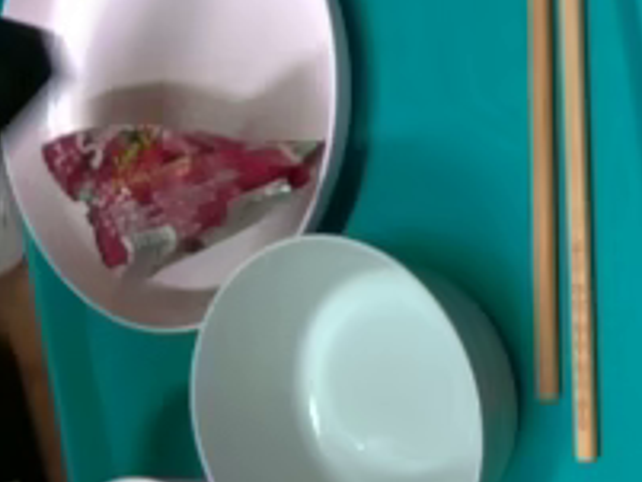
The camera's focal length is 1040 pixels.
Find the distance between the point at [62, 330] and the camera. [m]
About 0.486 m from the camera.

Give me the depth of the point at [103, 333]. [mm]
The depth is 482 mm.

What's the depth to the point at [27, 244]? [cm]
The camera is 50.3 cm from the point at [27, 244].

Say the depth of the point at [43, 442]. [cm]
I'd estimate 51.3 cm.

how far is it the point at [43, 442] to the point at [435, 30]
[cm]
roughly 28.1 cm

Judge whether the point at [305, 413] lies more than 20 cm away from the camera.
yep

